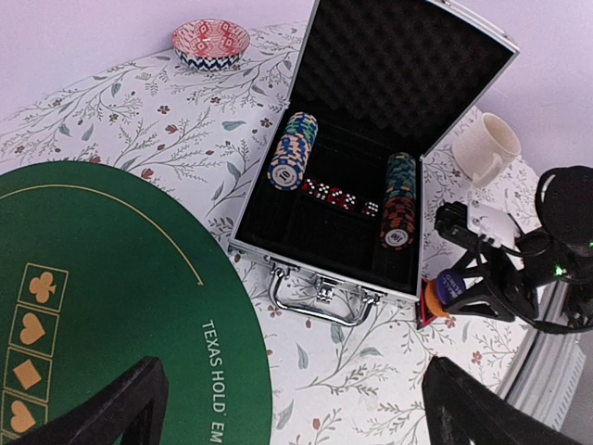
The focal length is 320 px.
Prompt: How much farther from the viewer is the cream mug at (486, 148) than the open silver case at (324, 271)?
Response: about 12.3 centimetres

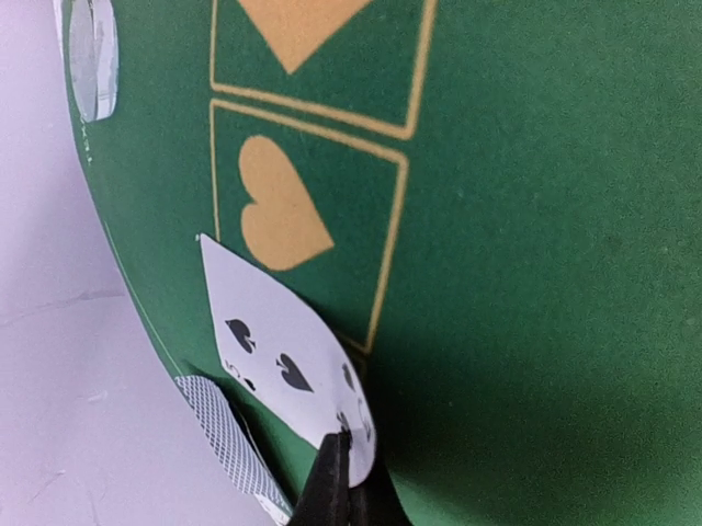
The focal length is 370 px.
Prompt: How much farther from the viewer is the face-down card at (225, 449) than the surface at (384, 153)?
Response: about 11.3 centimetres

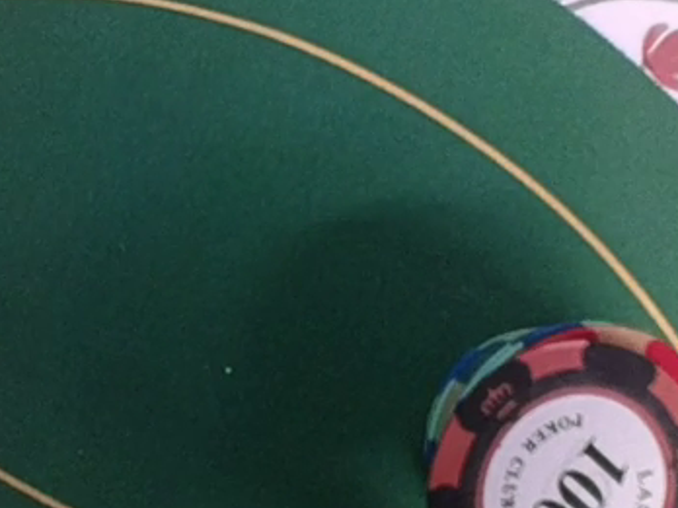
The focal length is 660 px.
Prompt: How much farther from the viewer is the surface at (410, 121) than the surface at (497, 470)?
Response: about 4.5 centimetres

